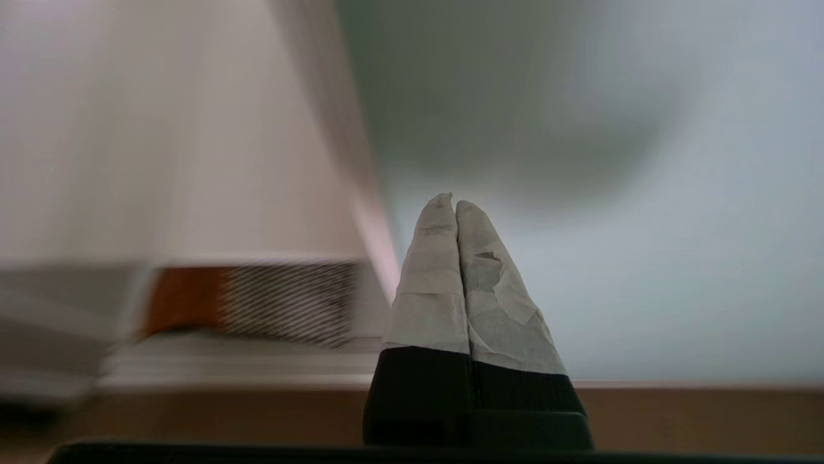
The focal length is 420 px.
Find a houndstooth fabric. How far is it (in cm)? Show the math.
Location: (287, 301)
Opposite edges: (224, 293), (349, 306)
Size in pixels = √((349 − 224)² + (306 − 293)²) = 126 px
Real size ≈ 24.2 cm
Depth = focal length × real size ÷ size in pixels = 420 × 24.2 ÷ 126 = 80.7 cm
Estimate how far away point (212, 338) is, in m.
0.879
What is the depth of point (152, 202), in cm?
49.5
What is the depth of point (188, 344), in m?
0.876
